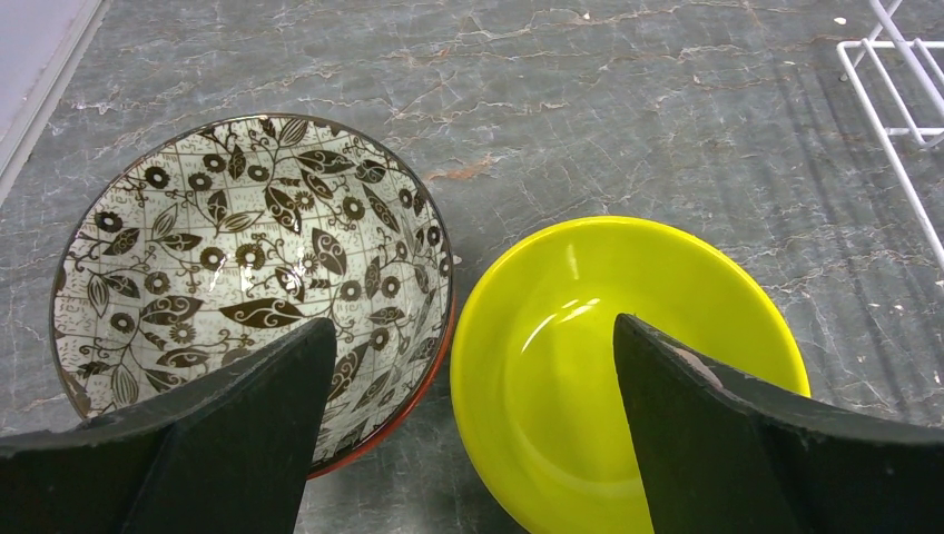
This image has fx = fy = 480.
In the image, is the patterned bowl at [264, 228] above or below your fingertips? The patterned bowl at [264, 228] appears above the fingertips in the image.
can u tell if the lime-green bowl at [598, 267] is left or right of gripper Right.
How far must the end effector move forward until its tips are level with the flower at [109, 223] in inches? Approx. 1 inch.
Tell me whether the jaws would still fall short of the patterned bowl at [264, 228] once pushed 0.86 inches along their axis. Yes.
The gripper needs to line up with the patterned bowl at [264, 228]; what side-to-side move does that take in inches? Left by 3 inches.
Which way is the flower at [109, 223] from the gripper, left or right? Left.
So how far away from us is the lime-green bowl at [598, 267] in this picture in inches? Approx. 7 inches.
